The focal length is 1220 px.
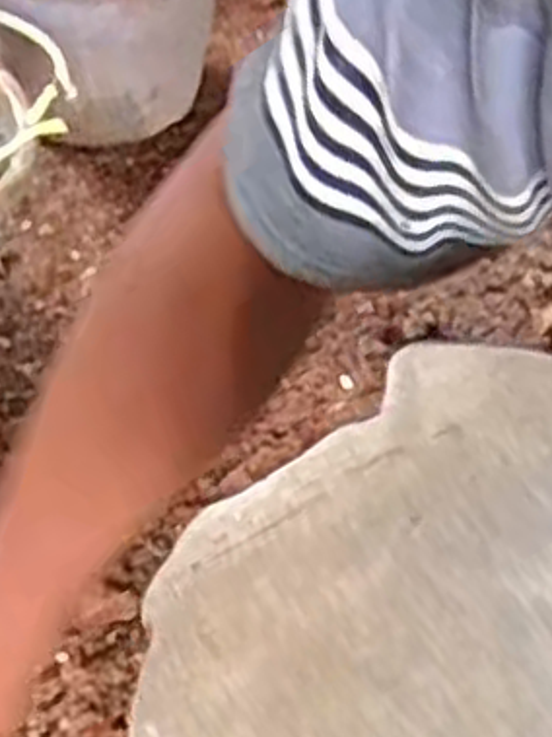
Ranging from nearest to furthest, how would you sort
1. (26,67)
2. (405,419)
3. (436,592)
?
1. (436,592)
2. (405,419)
3. (26,67)

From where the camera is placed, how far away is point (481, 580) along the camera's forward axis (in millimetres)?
246

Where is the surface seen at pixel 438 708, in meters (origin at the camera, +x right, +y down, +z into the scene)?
(0.029, 0.061, 0.232)

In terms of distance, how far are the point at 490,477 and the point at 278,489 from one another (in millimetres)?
52

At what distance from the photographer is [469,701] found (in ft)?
0.759

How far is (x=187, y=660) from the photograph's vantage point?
260mm

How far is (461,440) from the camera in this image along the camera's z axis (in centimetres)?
28.2

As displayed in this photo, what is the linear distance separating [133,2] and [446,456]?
2.350ft

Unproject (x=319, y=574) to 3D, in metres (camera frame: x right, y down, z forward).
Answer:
(0.008, 0.041, 0.251)

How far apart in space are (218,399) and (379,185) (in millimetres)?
163

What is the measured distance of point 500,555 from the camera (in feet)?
0.822

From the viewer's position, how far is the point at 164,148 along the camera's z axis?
104.7cm

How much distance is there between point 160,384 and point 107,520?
0.060 metres

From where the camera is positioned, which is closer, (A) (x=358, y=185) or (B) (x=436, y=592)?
(B) (x=436, y=592)

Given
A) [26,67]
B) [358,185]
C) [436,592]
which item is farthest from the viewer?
[26,67]

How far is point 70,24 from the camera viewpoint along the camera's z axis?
89.9 cm

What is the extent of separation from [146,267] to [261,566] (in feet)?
0.730

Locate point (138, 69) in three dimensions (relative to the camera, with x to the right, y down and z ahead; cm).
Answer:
(-11.1, -24.3, 96.7)

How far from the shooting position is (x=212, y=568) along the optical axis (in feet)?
0.893

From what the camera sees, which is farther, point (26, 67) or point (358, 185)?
point (26, 67)

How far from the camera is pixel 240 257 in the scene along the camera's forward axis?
0.470 m

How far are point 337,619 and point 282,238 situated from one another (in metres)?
0.164
